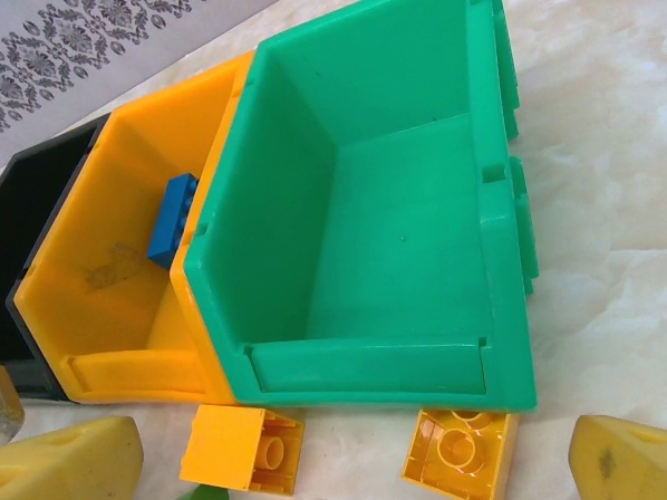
[INFO] the black bin at column 30, row 201 horizontal side vs hand: Left.
[INFO] end effector to the green bin at column 365, row 385 axial: 0.06 m.
[INFO] remaining stroke from the fingertips to the black bin at column 30, row 201: 0.26 m.
